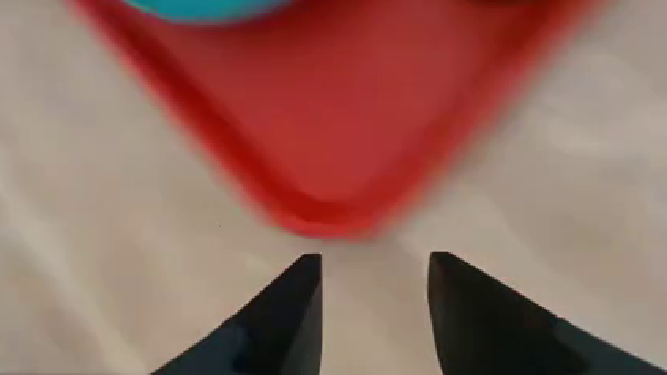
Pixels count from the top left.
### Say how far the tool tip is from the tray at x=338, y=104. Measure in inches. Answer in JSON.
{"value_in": 8.5}

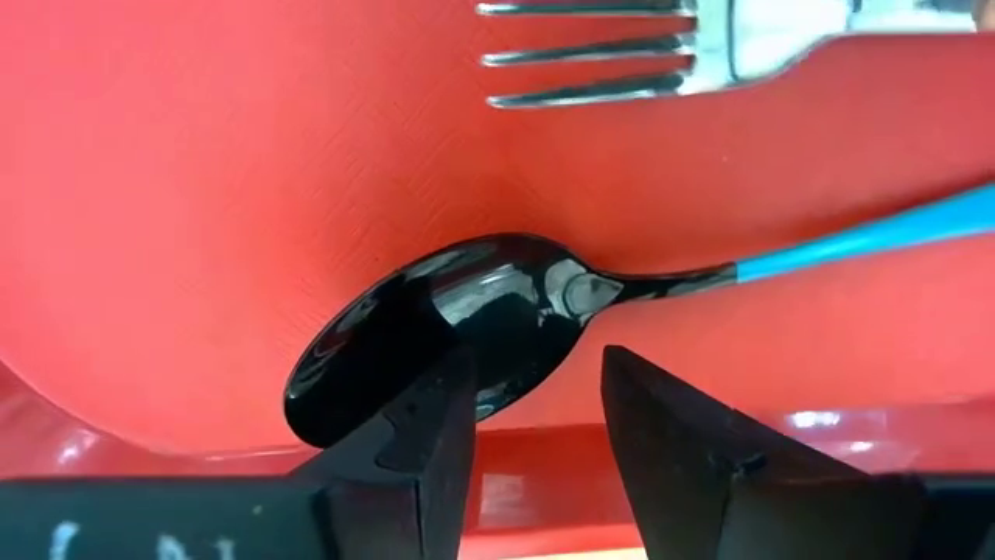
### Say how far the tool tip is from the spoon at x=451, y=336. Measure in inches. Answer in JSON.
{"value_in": 0.9}

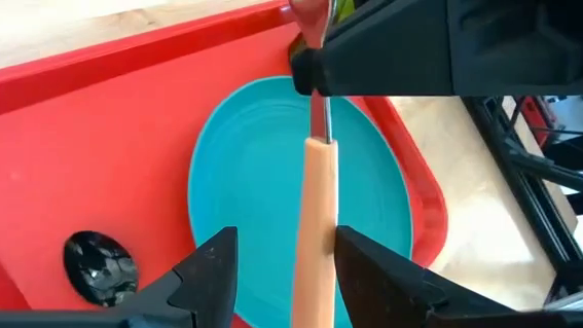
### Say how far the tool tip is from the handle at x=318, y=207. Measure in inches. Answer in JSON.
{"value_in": 0.7}

